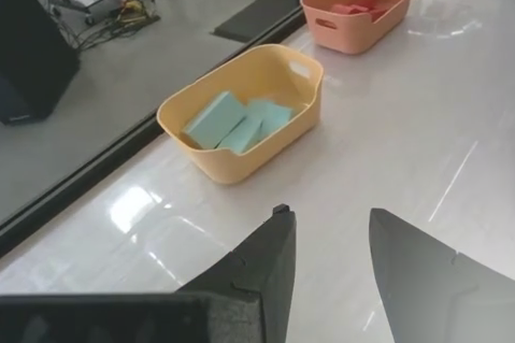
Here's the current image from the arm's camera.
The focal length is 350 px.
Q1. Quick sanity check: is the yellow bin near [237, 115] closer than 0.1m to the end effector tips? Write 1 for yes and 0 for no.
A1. 0

